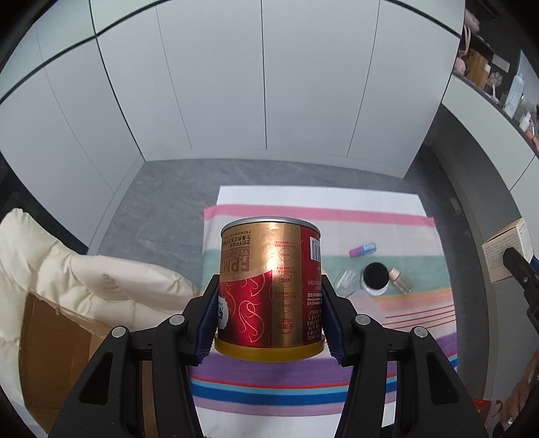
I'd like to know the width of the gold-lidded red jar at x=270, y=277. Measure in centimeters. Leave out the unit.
4.8
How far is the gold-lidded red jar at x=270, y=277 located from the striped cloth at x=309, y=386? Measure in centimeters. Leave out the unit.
31.1
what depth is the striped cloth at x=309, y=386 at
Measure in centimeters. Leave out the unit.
26.4
